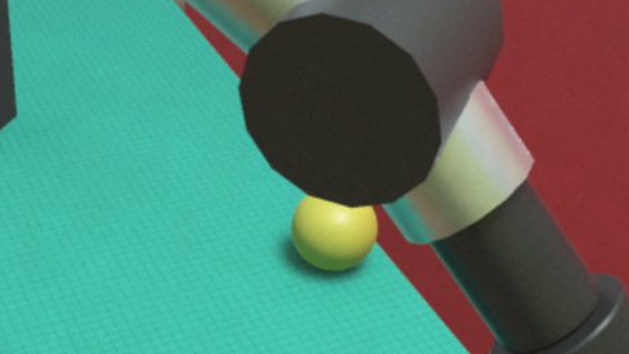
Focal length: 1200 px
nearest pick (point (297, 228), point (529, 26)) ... point (297, 228)
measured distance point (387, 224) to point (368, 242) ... 56 centimetres
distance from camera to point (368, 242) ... 95 centimetres
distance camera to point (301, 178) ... 49 centimetres
